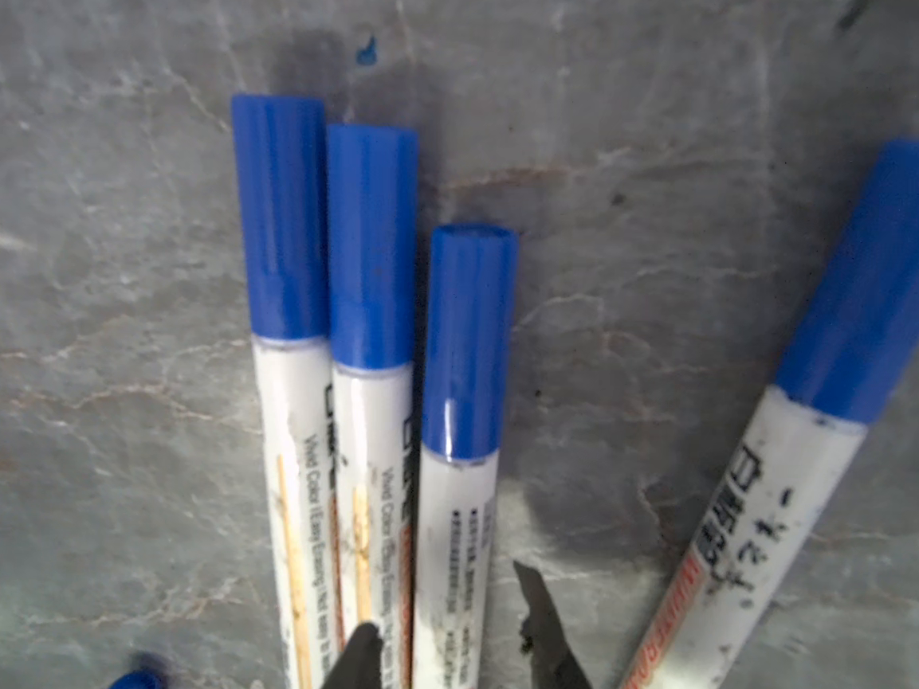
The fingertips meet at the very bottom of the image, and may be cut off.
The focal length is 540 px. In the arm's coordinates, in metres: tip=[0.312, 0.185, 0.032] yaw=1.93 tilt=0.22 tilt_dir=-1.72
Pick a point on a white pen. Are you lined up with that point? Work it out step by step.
White pen: at (469, 250)
Going straight down, the gripper lands at: (457, 616)
Gap right in the image ~ 0.002 m
Gap up in the image ~ 0.065 m
Image right, in the arm's axes = (cos(yaw), sin(yaw)) = (cos(1.93), sin(1.93)) = (-0.352, 0.936)
Image up, in the arm's axes = (-sin(yaw), cos(yaw)) = (-0.936, -0.352)
Move = gap right * image right + gap up * image up = 0.002 * (-0.352, 0.936) + 0.065 * (-0.936, -0.352) = (-0.062, -0.021) m
Goal = tip + move = (0.312, 0.185) + (-0.062, -0.021) = (0.250, 0.164) m
Length of the move = sqrt((-0.062)**2 + (-0.021)**2) = 0.065 m
Lined up (within 0.02 m)? 0.065 >= 0.02, so no
